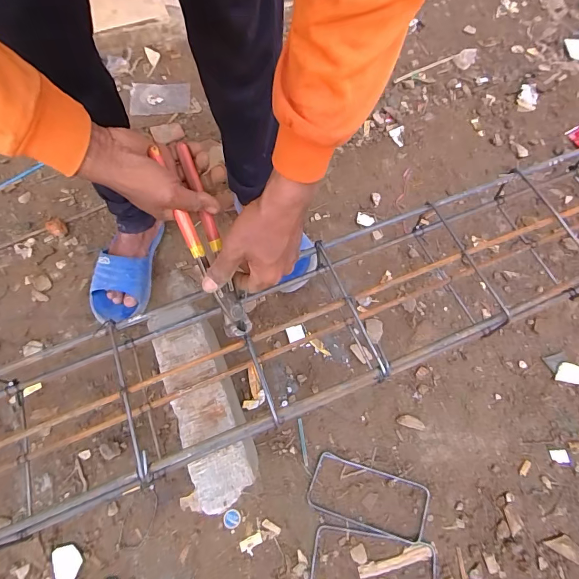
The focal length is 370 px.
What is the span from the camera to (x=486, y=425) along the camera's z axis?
0.684 metres

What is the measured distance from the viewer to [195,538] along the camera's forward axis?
61.3 cm

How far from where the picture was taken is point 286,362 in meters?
0.736

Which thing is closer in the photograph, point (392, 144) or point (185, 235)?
point (185, 235)

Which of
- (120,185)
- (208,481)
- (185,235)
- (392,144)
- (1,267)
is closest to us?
(120,185)

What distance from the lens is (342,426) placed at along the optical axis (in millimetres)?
687

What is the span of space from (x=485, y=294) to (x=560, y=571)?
476mm

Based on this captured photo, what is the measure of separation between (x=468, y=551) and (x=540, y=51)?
1.216m

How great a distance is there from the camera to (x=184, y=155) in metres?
0.416

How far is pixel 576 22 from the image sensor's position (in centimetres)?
107.5

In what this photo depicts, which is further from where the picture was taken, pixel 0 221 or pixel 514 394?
pixel 0 221

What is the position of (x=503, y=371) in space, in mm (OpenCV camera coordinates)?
(414, 158, 727)

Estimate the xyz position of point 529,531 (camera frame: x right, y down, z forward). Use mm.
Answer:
(397, 401, 621)

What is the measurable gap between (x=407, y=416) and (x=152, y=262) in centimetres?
59.7

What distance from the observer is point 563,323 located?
2.471 feet

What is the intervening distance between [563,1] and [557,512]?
52.74 inches

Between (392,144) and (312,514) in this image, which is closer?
(312,514)

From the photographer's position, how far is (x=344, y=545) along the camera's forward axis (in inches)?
24.20

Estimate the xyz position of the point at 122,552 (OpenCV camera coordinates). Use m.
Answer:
(-0.268, 0.420, 0.600)

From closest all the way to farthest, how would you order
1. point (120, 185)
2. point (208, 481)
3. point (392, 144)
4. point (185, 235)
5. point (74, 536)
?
point (120, 185)
point (185, 235)
point (208, 481)
point (74, 536)
point (392, 144)

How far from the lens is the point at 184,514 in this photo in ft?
2.061

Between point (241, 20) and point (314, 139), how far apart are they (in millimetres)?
248

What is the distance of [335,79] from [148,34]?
0.965m
